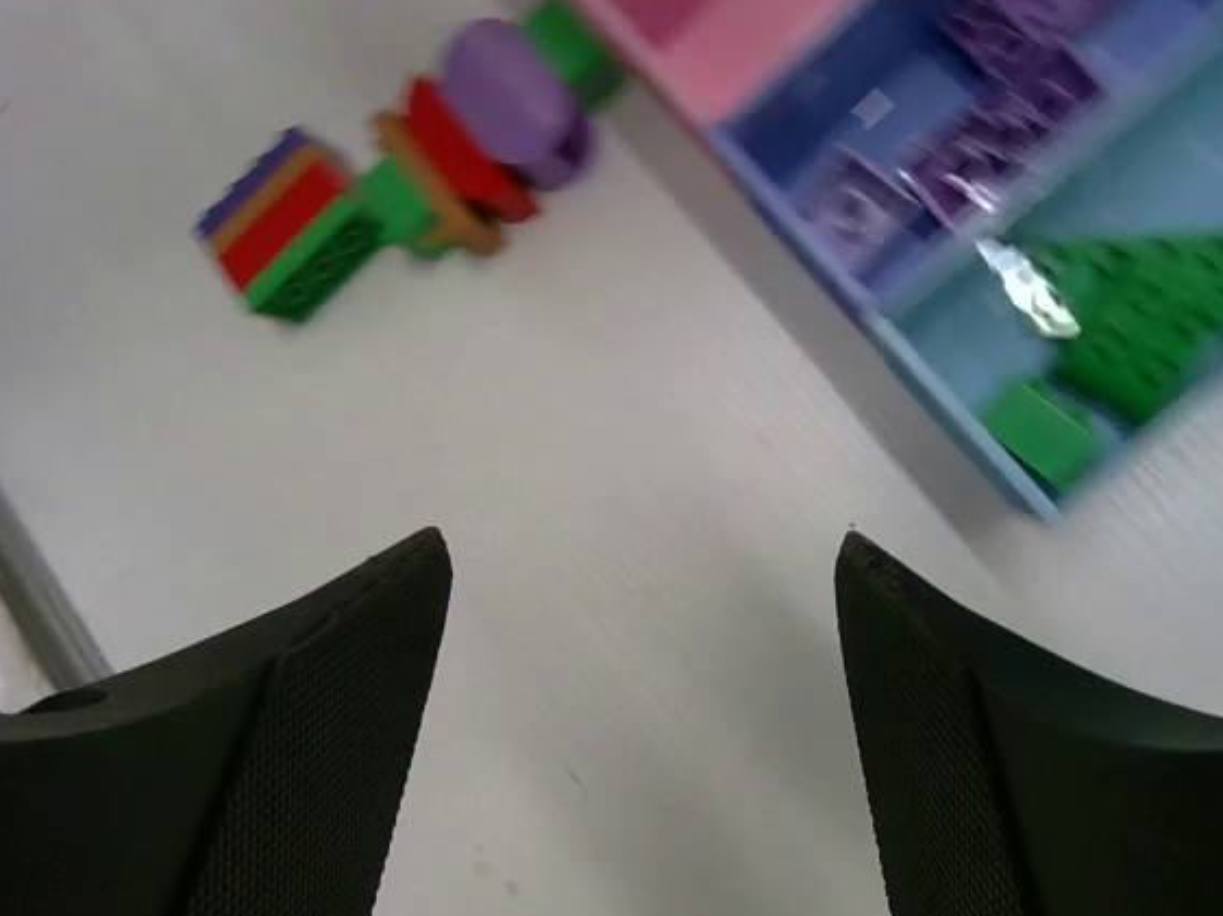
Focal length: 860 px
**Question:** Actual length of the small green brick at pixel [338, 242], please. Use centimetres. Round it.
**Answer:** Approximately 6 cm.

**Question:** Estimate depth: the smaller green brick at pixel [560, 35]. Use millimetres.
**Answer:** Approximately 312 mm.

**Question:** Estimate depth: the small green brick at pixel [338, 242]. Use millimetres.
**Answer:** Approximately 344 mm.

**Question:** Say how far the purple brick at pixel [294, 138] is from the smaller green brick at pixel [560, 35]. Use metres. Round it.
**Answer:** Approximately 0.12 m.

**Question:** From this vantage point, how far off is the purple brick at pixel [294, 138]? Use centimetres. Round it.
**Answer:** Approximately 34 cm.

